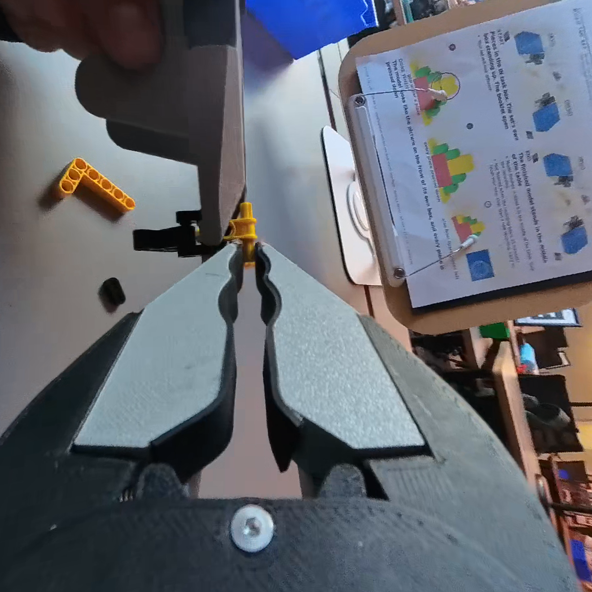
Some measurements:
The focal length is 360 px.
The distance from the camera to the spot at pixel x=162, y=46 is 11.4 centimeters.
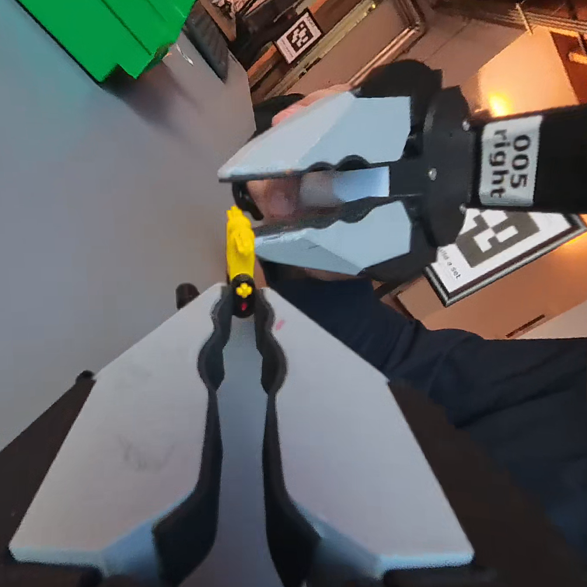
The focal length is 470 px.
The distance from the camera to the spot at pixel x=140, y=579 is 6.2 centimeters.
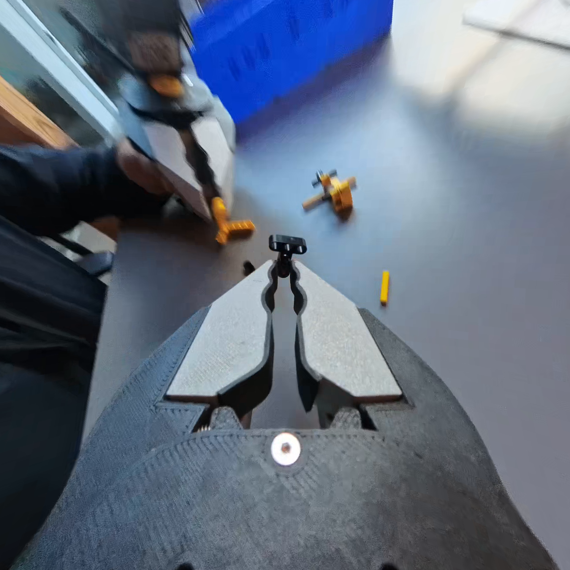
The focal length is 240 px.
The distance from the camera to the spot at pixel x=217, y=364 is 7.2 centimeters.
